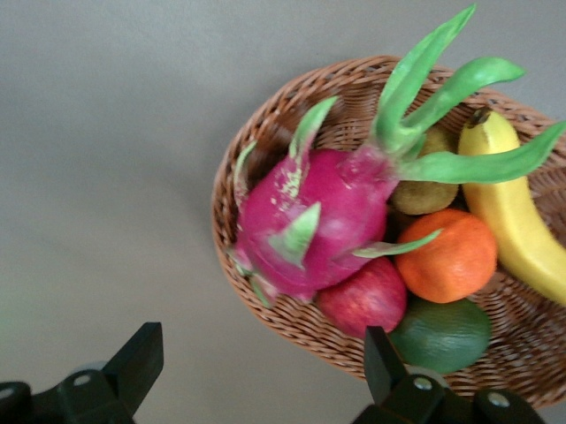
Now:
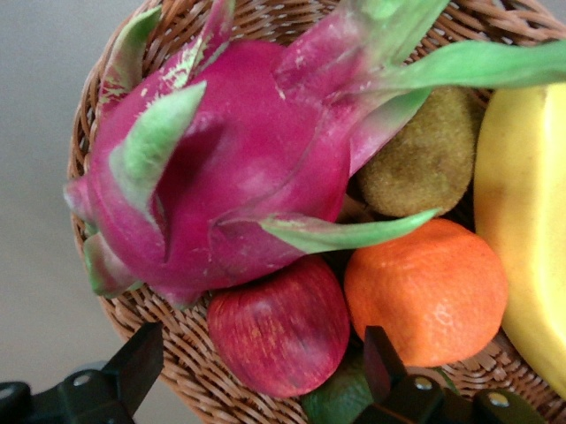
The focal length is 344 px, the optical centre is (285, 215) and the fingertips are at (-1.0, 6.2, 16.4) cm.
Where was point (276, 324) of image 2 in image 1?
[365, 298]
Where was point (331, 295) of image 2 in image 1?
[390, 273]
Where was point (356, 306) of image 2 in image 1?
[407, 275]
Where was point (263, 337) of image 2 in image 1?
[359, 307]
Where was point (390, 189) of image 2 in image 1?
[410, 202]
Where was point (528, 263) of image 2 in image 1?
[504, 226]
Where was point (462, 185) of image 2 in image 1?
[454, 189]
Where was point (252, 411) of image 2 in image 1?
[356, 350]
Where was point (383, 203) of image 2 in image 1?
[408, 209]
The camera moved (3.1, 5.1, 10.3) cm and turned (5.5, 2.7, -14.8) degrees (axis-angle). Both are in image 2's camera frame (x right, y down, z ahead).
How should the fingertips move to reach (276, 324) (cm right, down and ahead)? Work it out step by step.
Match in image 1: (365, 298)
Lens distortion: small
Corrected for the turn = (365, 298) rotated by (-5.5, -2.7, 14.8) degrees = (322, 349)
Disparity in x = 322 − 276 = 46 px
Pixels from centre = 322 − 285 = 37 px
Depth = (focal length × move right − pixels from centre × move ahead) / disparity = (344 × 3.1 − 37 × 10.3) / 46 = (1066.4 − 381.1) / 46 = 685.3 / 46 = 14.9 cm
Right of the camera = (x − centre x) × depth / focal length = (276 − 285) × 14.9 / 344 = -0.4 cm
Down from the camera = (y − centre y) × depth / focal length = (324 − 215) × 14.9 / 344 = 4.7 cm
Offset = (right, down, depth) − fingertips = (-0.4, 4.7, 14.9) − (-1.0, 6.2, 16.4) = (0.6, -1.5, -1.5) cm
Between the fingers? maybe
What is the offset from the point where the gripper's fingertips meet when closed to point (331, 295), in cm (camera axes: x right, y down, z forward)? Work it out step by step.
Match in image 1: (390, 273)
Lens distortion: small
Corrected for the turn = (390, 273) rotated by (-5.5, -2.7, 14.8) degrees = (352, 330)
Disparity in y = 330 − 295 = 35 px
Pixels from centre = 330 − 215 = 115 px
Depth = (focal length × move down − pixels from centre × move ahead) / disparity = (344 × 5.1 − 115 × 10.3) / 35 = (1754.4 − 1184.5) / 35 = 569.9 / 35 = 16.3 cm
Right of the camera = (x − centre x) × depth / focal length = (331 − 285) × 16.3 / 344 = 2.2 cm
Down from the camera = (y − centre y) × depth / focal length = (295 − 215) × 16.3 / 344 = 3.8 cm
Offset = (right, down, depth) − fingertips = (2.2, 3.8, 16.3) − (-1.0, 6.2, 16.4) = (3.2, -2.4, -0.1) cm
Between the fingers? no
